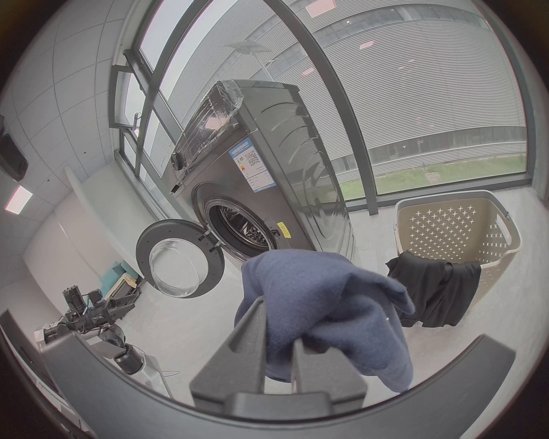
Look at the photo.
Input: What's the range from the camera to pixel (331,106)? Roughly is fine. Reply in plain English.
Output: I'd estimate 705 mm.
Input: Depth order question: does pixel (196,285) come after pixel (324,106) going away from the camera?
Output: no
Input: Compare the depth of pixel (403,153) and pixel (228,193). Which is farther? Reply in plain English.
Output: Pixel (403,153) is deeper.
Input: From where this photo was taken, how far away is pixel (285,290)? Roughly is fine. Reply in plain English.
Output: 72 mm.
